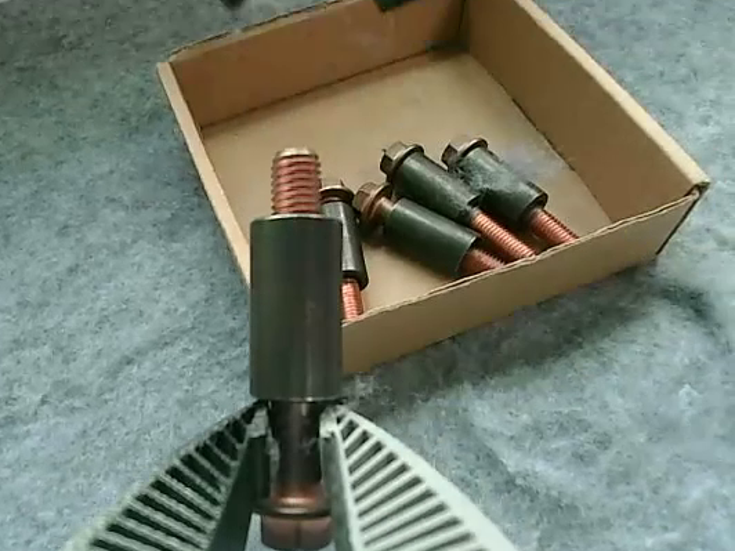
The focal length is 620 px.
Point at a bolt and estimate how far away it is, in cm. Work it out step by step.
Pixel: (518, 202)
Edge pixels: (493, 213), (523, 178)
Size in pixels = √((523 - 493)² + (213 - 178)²) = 46 px
Real size ≈ 1.8 cm
Depth = focal length × real size / size in pixels = 620 × 1.8 / 46 = 24.3 cm
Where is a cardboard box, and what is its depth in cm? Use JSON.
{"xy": [343, 79], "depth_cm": 32.2}
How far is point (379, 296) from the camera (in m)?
0.25
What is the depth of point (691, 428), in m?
0.20
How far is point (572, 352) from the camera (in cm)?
22.4
